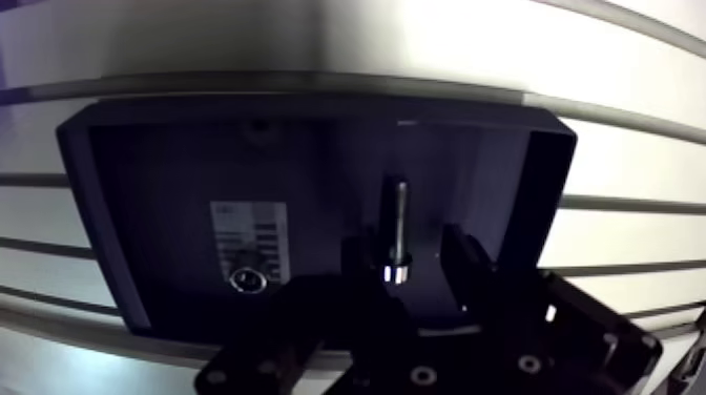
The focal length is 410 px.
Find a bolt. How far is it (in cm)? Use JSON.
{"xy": [397, 226], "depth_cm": 17.6}
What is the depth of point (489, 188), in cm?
17.6
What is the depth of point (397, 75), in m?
0.157
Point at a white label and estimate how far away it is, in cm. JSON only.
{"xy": [249, 236], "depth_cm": 18.9}
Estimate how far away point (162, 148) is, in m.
0.165
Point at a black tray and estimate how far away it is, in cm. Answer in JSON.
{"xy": [535, 179], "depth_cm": 16.4}
